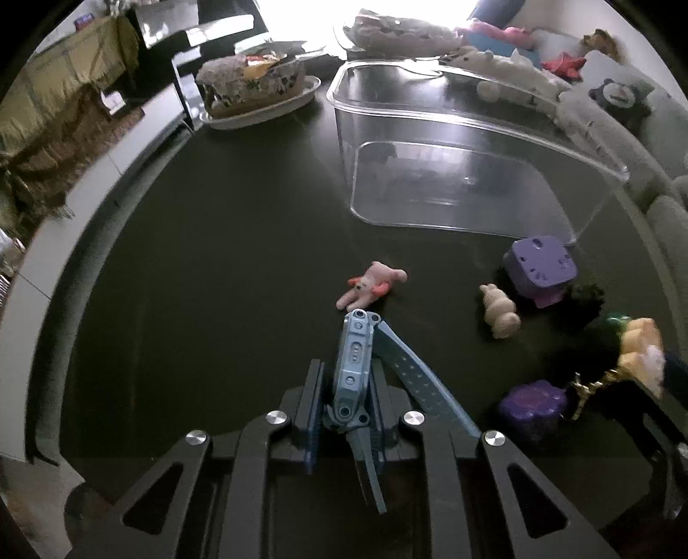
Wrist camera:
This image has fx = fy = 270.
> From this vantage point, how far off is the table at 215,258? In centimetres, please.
19.0
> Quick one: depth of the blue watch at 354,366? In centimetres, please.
10.4
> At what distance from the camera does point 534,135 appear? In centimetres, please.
9.9
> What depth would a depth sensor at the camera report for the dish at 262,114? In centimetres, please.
29.4
